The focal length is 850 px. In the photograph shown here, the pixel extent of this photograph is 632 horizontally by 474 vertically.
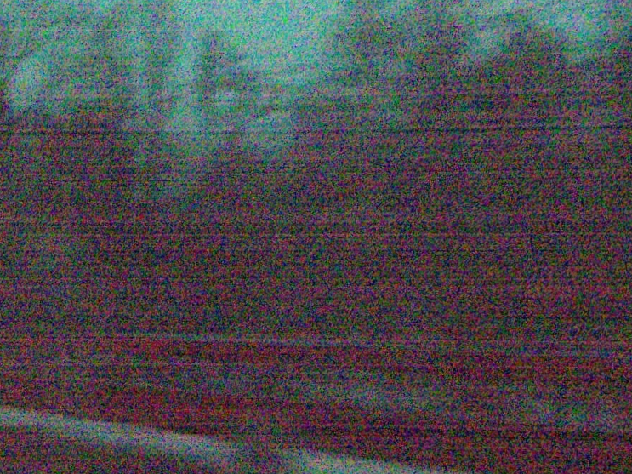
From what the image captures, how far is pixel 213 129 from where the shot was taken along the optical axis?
1979 inches

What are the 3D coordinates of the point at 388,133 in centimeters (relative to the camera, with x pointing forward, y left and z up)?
(3796, -283, 426)

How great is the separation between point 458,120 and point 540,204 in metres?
5.67

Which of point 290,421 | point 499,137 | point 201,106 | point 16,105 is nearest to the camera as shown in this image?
point 290,421

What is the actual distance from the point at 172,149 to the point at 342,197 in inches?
803

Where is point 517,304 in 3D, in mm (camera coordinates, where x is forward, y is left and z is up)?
(18765, -3962, -1355)

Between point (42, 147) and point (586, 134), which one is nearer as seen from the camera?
point (42, 147)

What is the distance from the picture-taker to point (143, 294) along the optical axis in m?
45.5

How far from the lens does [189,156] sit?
46493 millimetres

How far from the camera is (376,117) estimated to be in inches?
1669

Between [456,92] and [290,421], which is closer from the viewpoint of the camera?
[290,421]

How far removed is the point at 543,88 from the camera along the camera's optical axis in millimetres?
48421

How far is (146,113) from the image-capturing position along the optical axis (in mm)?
50359

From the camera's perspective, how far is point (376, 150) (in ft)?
139

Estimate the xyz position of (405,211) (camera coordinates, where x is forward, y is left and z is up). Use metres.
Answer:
(29.55, -2.78, 0.79)

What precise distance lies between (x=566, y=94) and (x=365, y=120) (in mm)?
10623

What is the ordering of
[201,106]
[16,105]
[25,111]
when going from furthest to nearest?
[201,106], [25,111], [16,105]

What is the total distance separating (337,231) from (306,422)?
26.3 ft

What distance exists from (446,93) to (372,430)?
19.1 meters

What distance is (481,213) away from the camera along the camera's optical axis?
1462 inches

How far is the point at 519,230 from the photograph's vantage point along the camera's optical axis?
146ft

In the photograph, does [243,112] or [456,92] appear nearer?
[456,92]

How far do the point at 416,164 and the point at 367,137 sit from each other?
6.07m
